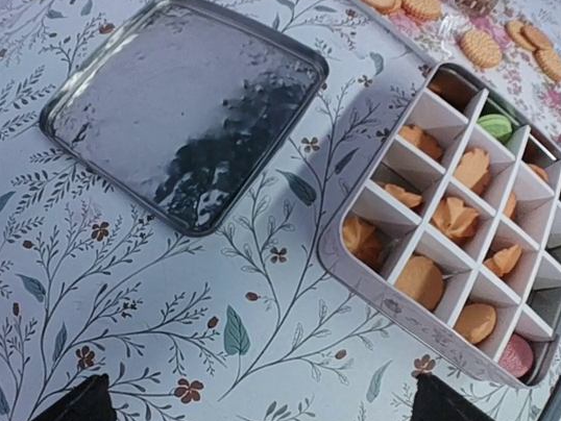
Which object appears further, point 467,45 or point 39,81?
point 467,45

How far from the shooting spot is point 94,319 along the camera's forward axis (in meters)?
0.212

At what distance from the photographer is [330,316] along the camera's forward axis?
0.752 ft

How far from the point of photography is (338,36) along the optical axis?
301mm

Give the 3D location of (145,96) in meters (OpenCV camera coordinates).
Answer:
(-0.107, -0.092, 0.262)

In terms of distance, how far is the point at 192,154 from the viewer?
25.0 cm

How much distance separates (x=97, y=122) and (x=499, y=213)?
304 millimetres

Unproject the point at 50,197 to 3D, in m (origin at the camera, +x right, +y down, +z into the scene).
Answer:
(-0.176, -0.011, 0.233)

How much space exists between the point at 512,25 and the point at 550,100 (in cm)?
10.4

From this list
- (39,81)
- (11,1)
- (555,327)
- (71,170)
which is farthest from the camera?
(11,1)

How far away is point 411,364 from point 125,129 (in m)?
0.274

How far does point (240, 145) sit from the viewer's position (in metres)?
0.256

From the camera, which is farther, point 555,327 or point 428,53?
point 428,53

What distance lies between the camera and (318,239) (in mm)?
244

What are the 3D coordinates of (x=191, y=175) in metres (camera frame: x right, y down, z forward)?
(-0.063, -0.025, 0.246)

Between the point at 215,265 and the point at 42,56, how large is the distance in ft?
0.879

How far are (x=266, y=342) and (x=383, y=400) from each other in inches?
3.65

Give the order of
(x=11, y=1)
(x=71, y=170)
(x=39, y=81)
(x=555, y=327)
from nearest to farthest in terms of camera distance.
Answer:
(x=555, y=327), (x=71, y=170), (x=39, y=81), (x=11, y=1)

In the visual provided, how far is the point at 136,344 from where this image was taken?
211mm

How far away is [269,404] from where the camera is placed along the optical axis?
208mm

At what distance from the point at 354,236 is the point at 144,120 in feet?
0.583

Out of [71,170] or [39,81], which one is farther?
[39,81]

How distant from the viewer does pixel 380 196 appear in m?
0.203
